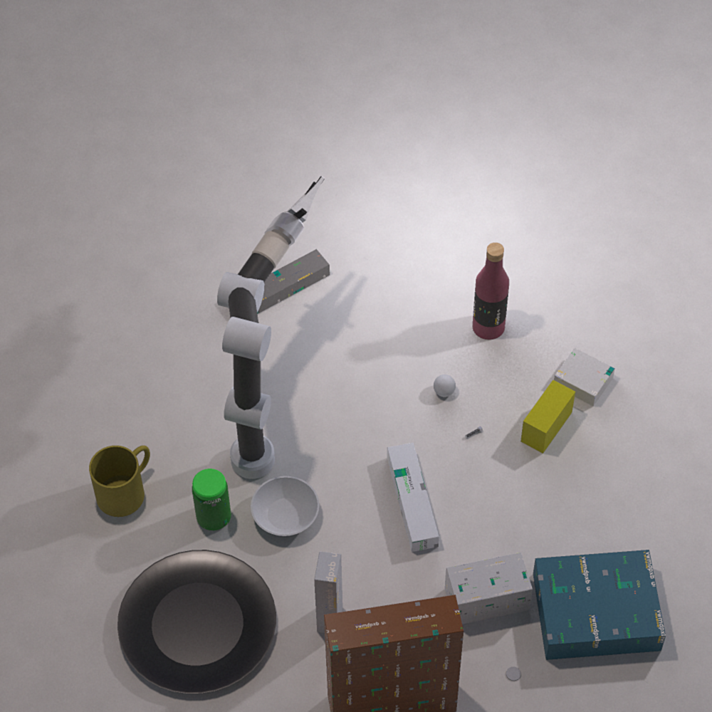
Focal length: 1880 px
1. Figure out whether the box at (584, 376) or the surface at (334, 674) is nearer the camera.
It's the surface at (334, 674).
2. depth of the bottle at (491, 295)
Close to 3.30 meters.
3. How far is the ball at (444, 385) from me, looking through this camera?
Somewhere near 3.31 meters.
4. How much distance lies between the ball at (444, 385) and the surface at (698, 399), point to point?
0.45 meters
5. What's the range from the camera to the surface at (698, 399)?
It's about 3.34 meters away.
